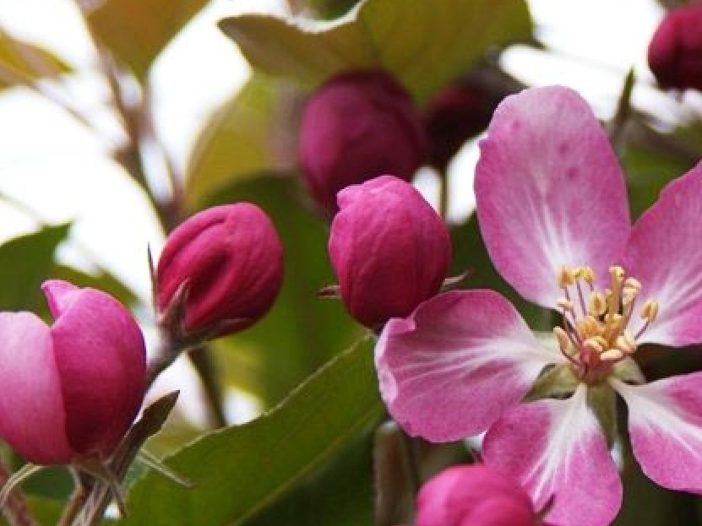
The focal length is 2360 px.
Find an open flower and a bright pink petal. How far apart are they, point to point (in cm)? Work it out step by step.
Open flower: pixel (604, 318), depth ≈ 21.7 cm
Bright pink petal: pixel (550, 192), depth ≈ 21.3 cm
Offset in the image plane ≈ 1.2 cm
Depth offset = 21.7 - 21.3 = 0.4 cm
Distance = sqrt(offset in the image plane^2 + depth offset^2) = sqrt(1.2^2 + 0.4^2) = 1.3 cm
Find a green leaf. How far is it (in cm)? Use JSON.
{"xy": [391, 32], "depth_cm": 22.9}
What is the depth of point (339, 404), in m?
0.208
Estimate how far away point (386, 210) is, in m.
0.195
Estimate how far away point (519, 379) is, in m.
0.210
